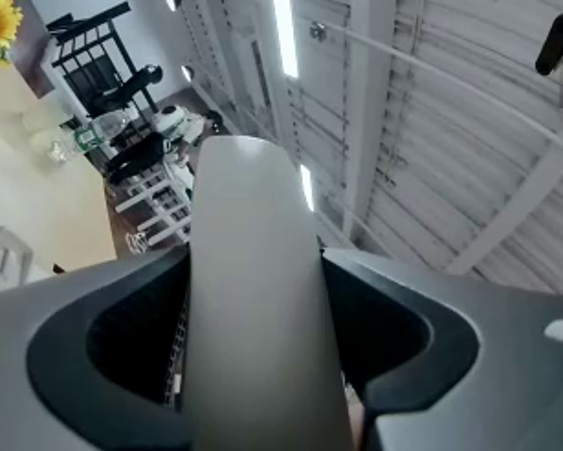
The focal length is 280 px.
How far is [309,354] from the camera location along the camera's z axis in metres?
0.106

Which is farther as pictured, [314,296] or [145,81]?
[145,81]

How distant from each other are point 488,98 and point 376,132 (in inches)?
62.71

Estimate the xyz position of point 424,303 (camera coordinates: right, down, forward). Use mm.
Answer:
(41, 24, 81)

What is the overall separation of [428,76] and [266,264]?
99.36 inches

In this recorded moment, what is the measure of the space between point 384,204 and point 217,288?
4149mm

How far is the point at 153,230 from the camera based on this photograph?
372.0 cm

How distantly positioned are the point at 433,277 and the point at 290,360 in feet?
0.181

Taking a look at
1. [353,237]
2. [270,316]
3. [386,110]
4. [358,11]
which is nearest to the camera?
[270,316]

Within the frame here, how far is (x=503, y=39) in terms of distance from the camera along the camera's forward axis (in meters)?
1.270

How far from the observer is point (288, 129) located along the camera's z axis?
4665mm

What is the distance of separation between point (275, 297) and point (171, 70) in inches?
234.24

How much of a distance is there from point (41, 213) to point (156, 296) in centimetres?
50.5

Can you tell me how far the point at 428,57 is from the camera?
1821 mm

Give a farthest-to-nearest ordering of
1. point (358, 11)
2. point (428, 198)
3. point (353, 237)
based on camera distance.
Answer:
point (353, 237), point (428, 198), point (358, 11)

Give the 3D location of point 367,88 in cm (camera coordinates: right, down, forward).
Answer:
(81.7, -118.1, 225.4)

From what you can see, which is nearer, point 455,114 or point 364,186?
point 455,114

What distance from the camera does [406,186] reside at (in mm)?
3252

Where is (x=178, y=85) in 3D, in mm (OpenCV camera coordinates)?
(-2030, -2658, 4675)

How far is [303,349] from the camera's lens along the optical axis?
10.6cm

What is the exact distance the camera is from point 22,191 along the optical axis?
1.236 ft

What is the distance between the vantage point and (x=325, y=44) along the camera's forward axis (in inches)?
103.92

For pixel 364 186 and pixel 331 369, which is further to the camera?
pixel 364 186
